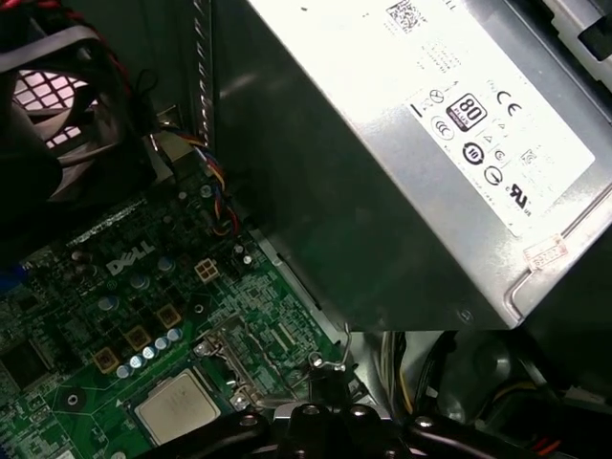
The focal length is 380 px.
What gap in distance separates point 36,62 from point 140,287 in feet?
0.46

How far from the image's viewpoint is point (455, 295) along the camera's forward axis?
106 millimetres

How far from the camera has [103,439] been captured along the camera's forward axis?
189 mm

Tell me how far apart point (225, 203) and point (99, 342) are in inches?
3.95

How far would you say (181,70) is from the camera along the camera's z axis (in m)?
0.17

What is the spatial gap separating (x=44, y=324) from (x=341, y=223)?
0.17 m

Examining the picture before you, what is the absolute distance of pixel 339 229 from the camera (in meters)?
0.14

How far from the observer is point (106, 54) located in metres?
0.10

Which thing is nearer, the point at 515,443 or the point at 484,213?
the point at 484,213

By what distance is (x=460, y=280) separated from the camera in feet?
0.33

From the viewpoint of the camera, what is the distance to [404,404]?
21.8 centimetres

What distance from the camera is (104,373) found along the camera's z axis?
0.20m

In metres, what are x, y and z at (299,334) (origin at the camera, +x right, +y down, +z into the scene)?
(-0.004, 0.059, 0.223)

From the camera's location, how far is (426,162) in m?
0.10

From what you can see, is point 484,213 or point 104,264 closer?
point 484,213

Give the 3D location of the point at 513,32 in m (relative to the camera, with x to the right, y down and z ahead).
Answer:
(0.067, -0.065, 0.120)

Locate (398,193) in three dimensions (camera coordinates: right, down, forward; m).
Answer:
(0.024, -0.011, 0.099)

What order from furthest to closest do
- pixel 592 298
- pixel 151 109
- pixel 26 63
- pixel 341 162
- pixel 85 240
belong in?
1. pixel 85 240
2. pixel 592 298
3. pixel 151 109
4. pixel 341 162
5. pixel 26 63

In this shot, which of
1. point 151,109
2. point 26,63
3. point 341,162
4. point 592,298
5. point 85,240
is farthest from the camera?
point 85,240

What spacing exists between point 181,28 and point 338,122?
0.09 metres

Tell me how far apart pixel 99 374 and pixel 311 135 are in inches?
6.67

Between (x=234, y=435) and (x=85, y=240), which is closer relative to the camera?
(x=234, y=435)

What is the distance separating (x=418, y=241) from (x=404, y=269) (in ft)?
0.06
